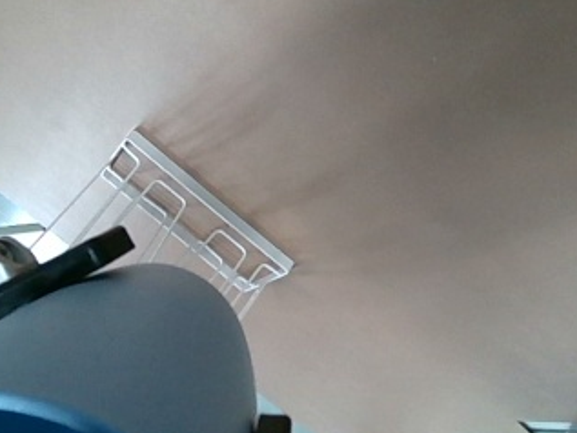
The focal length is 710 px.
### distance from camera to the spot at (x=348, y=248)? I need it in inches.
27.4 in

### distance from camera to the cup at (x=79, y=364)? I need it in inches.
4.8 in

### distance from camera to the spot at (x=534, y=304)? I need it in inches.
23.6 in

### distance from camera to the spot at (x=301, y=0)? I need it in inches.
18.5 in

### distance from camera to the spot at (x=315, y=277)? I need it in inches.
31.0 in

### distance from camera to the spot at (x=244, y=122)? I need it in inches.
24.4 in

